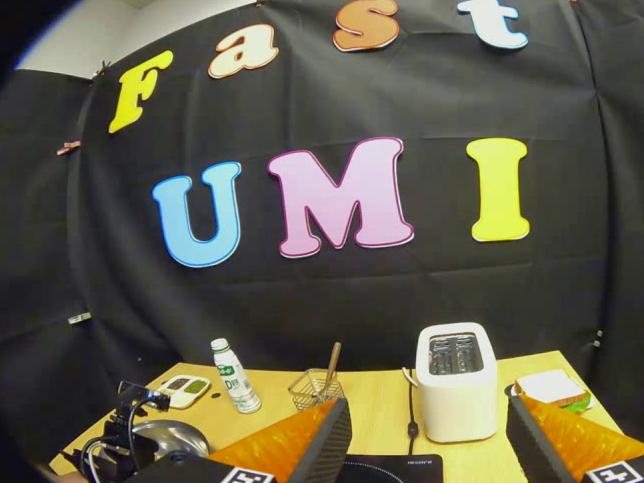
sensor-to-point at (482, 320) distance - 79 cm
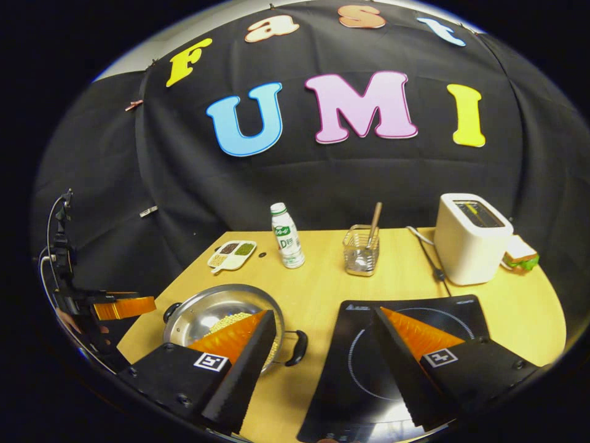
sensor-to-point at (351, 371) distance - 20 cm
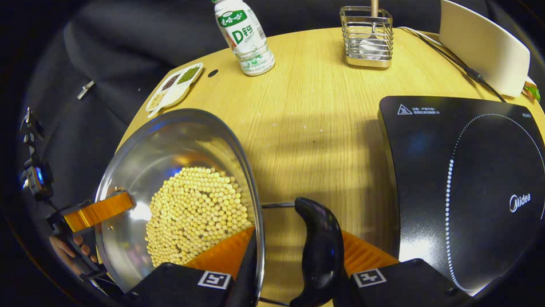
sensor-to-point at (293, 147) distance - 20 cm
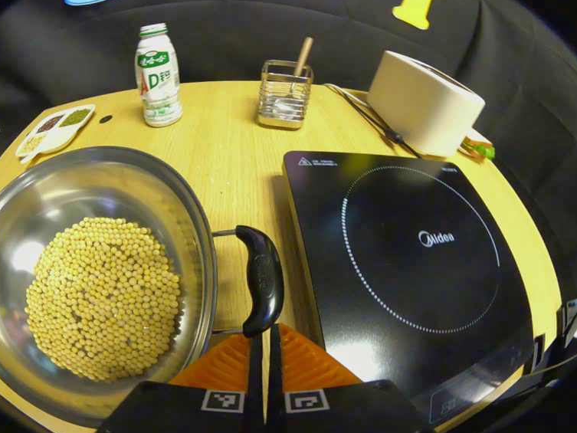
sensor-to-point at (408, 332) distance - 15 cm
